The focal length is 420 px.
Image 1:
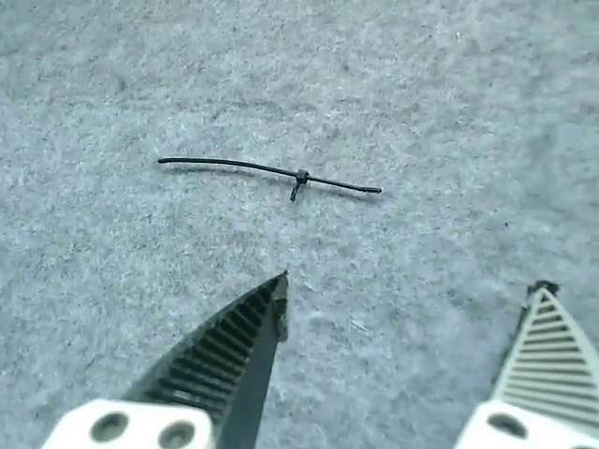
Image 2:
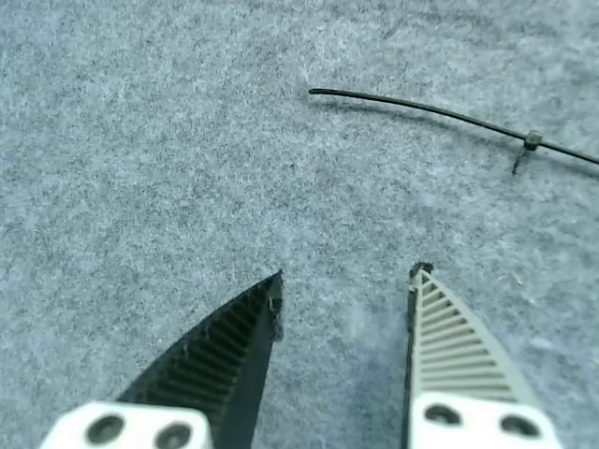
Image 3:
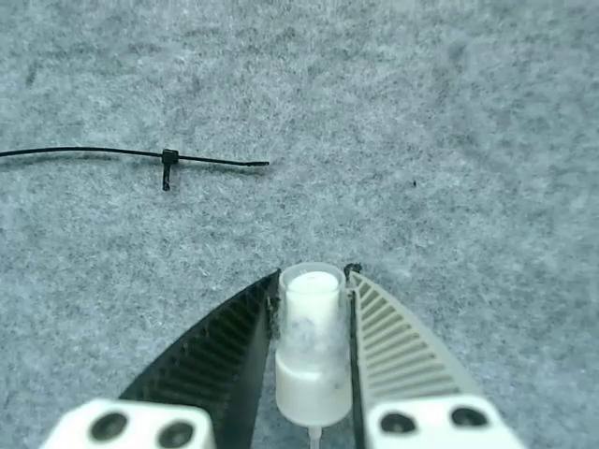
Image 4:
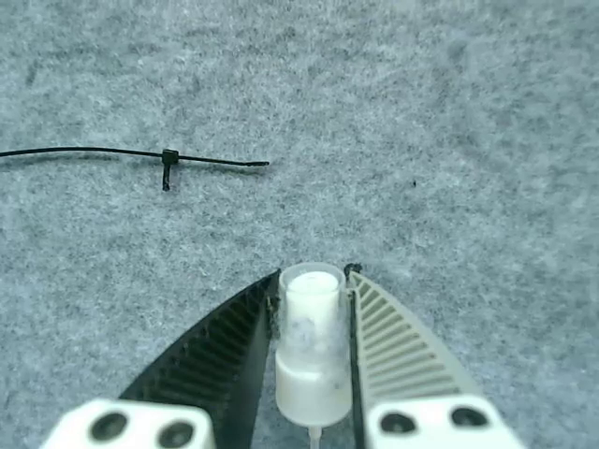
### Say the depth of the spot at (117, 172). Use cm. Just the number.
15.2

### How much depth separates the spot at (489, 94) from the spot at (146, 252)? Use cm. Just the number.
2.6

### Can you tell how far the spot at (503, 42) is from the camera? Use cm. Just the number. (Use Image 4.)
12.6

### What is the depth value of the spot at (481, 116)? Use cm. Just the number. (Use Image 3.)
12.9

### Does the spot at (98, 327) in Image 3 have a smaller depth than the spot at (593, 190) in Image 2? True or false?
False.

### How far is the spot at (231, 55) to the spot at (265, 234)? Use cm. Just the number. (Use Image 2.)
7.8

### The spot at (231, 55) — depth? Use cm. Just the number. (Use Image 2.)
17.7

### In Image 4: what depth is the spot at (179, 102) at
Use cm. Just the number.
14.6

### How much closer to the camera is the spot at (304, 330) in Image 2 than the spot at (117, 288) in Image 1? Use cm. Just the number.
4.9

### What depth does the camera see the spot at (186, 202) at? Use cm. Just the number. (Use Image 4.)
14.9

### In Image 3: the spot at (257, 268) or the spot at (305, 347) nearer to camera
spot at (305, 347)

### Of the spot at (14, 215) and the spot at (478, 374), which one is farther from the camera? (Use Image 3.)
spot at (14, 215)

